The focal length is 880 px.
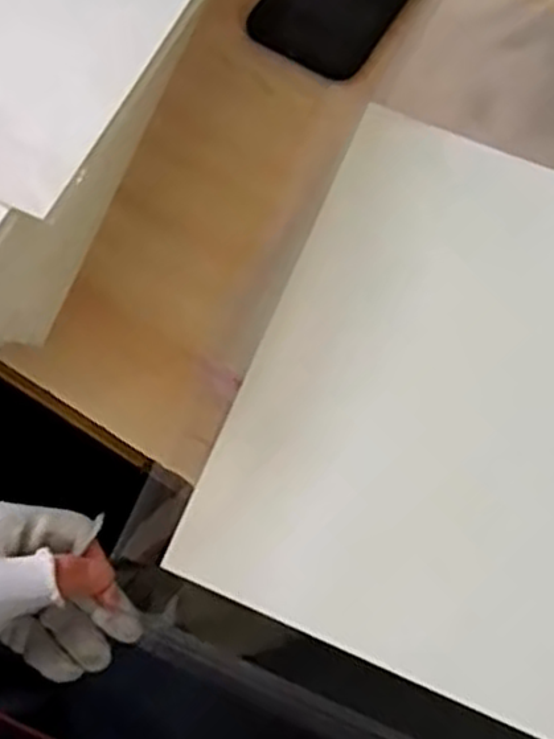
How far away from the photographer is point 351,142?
0.513 metres

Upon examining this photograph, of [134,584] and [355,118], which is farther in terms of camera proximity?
[355,118]

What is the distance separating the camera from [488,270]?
0.486m

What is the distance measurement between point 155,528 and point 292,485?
0.238ft

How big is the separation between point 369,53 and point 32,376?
28.1 centimetres

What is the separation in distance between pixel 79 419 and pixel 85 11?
21.1 cm

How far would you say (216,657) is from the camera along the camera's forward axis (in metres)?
0.436

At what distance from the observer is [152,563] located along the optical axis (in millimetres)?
433

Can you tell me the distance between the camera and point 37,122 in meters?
0.412

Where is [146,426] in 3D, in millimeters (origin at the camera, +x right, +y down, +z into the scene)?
(-68, 30, 458)

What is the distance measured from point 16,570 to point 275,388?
0.158 meters

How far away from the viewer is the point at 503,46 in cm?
53.7

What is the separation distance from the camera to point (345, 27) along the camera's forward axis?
53.8cm

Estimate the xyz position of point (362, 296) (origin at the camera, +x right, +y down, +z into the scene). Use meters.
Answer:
(0.046, -0.039, 0.479)

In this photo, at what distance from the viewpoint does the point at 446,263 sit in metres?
0.486

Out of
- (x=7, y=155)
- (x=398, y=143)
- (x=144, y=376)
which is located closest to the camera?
(x=7, y=155)

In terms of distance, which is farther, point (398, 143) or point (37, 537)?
point (398, 143)

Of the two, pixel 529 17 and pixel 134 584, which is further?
pixel 529 17

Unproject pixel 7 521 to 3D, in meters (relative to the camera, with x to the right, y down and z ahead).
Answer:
(-0.129, 0.073, 0.417)

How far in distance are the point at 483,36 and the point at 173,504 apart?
0.337 meters

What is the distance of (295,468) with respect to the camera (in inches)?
17.93

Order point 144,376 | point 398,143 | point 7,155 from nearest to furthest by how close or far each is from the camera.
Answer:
point 7,155, point 144,376, point 398,143

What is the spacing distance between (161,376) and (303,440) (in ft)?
0.269
